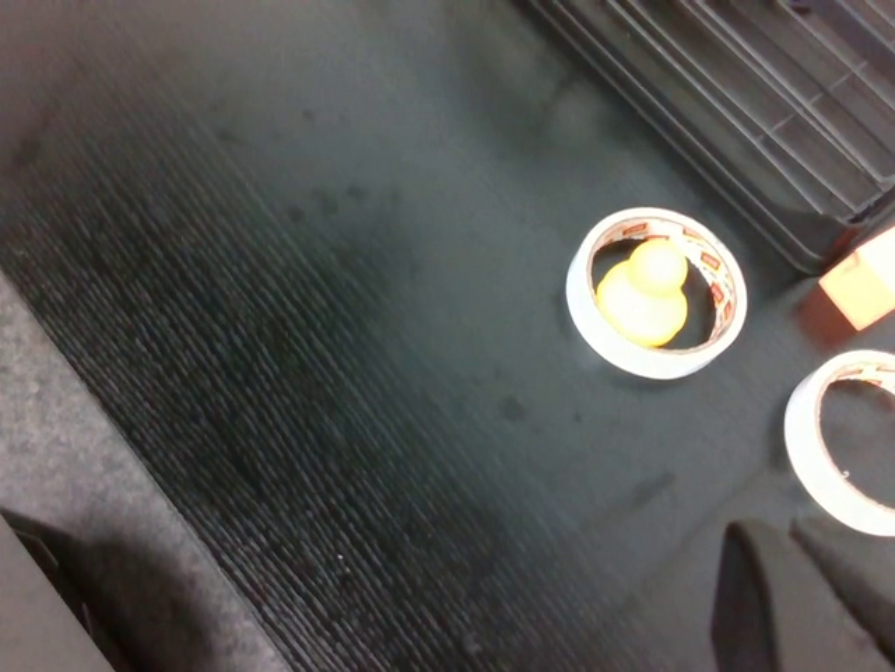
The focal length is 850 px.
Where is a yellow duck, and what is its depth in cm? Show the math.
Pixel: (641, 300)
Opposite edges: (616, 328), (686, 258)
Apparent size = sqrt((686 - 616)^2 + (328 - 258)^2) = 99 px
True size: about 5.0 cm
Distance = focal length * true size / apparent size = 850 * 5.0 / 99 = 42.9 cm
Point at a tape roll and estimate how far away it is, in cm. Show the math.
Pixel: (706, 252)
Opposite edges: (591, 230), (716, 355)
Apparent size = sqrt((716 - 591)^2 + (355 - 230)^2) = 177 px
True size: about 9.1 cm
Distance = focal length * true size / apparent size = 850 * 9.1 / 177 = 43.7 cm
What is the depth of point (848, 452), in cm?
43.5
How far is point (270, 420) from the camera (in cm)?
40.0
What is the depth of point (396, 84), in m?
0.492
